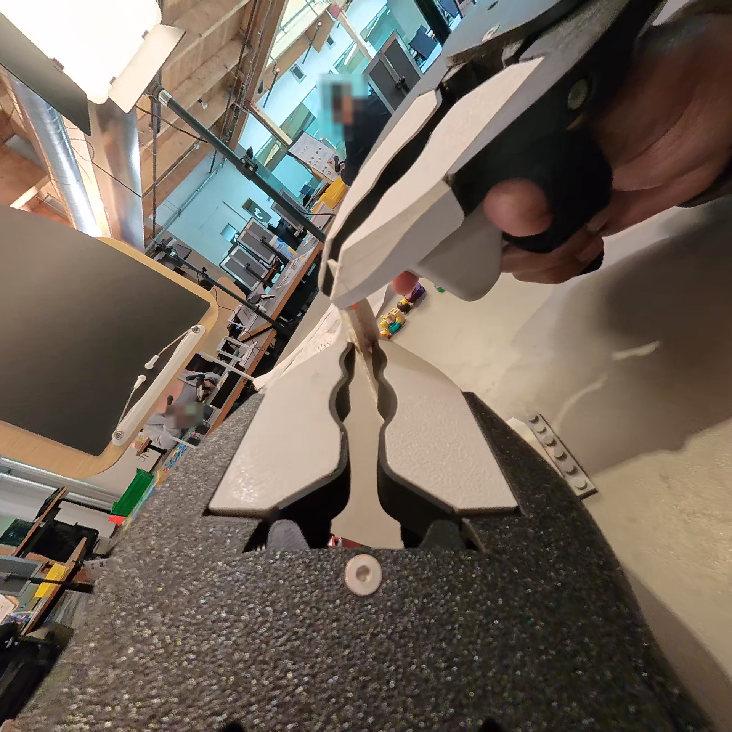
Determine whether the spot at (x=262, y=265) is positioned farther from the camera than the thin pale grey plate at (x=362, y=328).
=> Yes
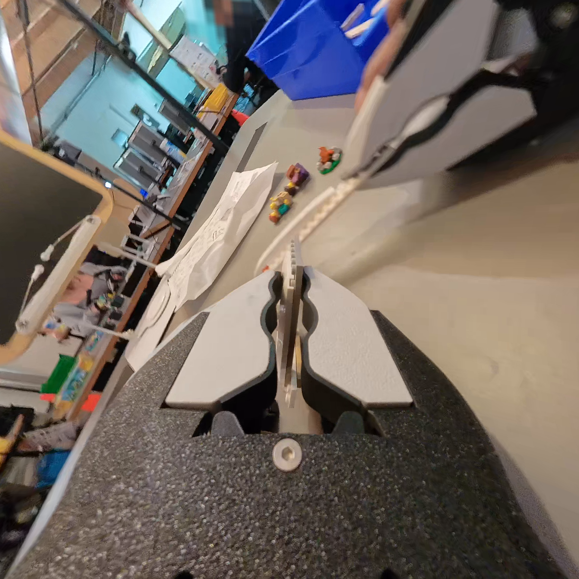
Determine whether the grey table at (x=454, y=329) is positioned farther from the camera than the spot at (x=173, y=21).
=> No
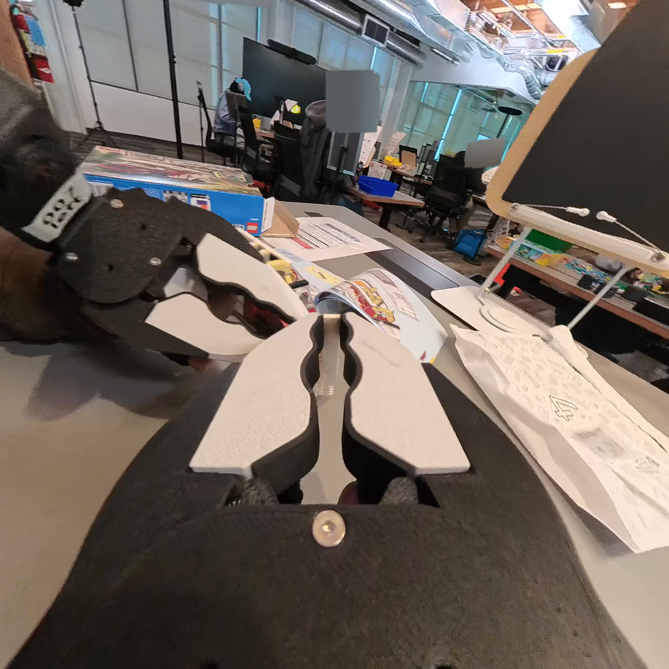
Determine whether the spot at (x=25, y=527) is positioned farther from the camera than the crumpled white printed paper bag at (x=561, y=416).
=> No
